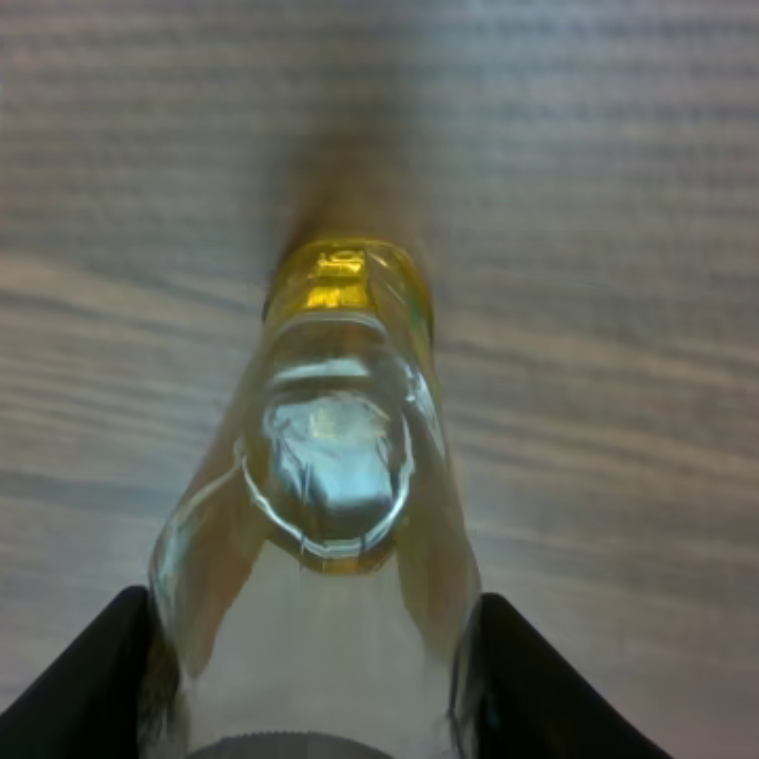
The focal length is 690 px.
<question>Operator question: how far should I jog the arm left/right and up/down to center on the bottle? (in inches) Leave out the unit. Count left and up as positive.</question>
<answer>(0.1, 0.5)</answer>
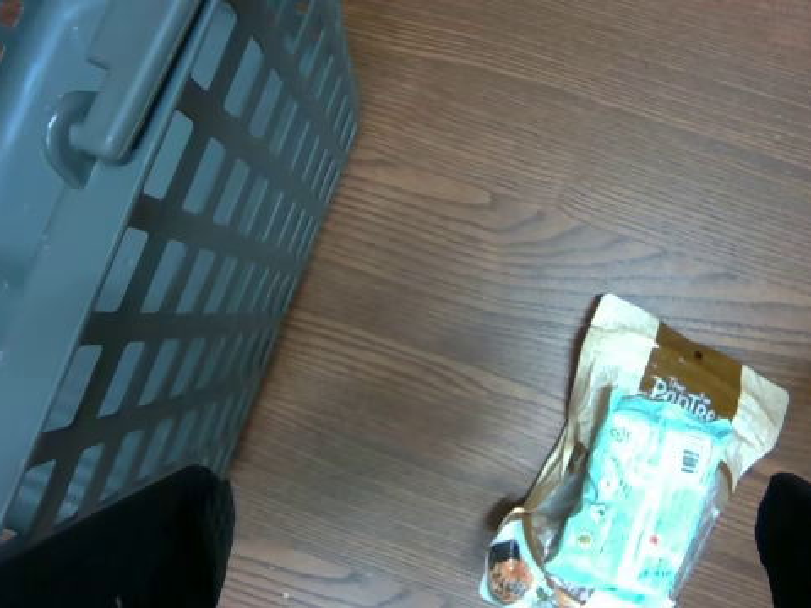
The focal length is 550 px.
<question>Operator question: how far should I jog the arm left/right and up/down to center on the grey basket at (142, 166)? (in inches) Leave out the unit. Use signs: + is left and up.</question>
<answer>(3.4, 1.7)</answer>
